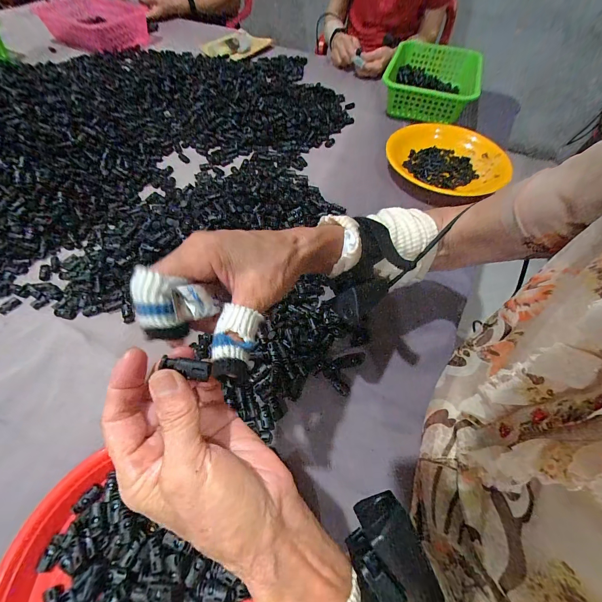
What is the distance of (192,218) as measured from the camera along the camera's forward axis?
0.439 meters

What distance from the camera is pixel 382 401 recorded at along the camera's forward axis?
1.185 ft

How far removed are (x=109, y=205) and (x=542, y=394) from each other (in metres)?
0.653

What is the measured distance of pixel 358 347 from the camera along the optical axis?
15.64 inches

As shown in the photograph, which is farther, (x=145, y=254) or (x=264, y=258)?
(x=145, y=254)

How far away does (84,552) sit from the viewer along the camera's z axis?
26.2 centimetres

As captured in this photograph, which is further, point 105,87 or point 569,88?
point 569,88

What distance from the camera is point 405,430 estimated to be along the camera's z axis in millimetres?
336

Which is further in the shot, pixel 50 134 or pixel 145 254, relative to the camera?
pixel 50 134

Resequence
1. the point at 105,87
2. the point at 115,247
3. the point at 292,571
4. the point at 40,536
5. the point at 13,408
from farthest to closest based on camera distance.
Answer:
the point at 105,87 → the point at 115,247 → the point at 13,408 → the point at 40,536 → the point at 292,571

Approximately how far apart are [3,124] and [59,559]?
0.630 m

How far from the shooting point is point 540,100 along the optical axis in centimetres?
120.2

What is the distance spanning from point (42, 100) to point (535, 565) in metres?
0.893

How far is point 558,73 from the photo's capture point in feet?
3.732

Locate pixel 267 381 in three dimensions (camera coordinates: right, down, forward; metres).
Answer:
(-0.043, 0.101, 0.361)

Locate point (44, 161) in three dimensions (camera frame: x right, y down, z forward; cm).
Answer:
(-43.7, -23.7, 48.9)

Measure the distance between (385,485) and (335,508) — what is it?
2.31 inches

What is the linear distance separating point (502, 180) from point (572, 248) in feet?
1.451

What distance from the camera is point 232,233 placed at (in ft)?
0.594

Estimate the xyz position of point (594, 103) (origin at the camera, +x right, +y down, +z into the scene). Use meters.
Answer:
(1.314, -0.884, 1.288)

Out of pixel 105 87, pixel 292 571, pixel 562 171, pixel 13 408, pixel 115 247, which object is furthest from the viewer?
pixel 105 87

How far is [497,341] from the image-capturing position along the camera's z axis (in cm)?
26.9

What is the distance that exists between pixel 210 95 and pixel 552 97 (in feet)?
4.702
